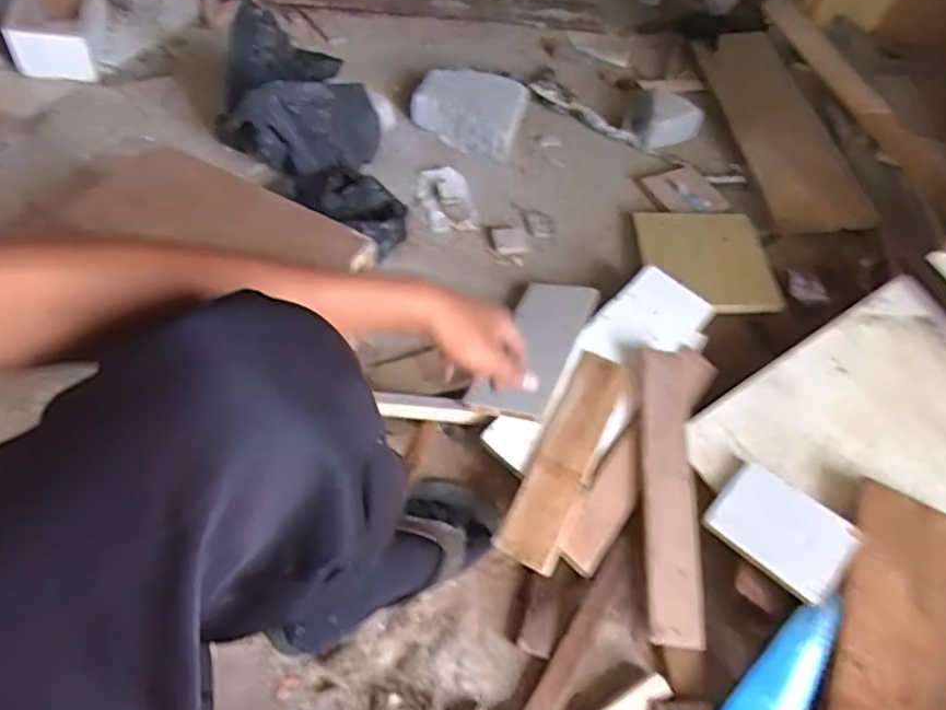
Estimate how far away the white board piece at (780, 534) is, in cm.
72.9
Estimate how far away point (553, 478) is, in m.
0.78
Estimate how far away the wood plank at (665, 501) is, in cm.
77.7
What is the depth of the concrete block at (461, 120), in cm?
125.7
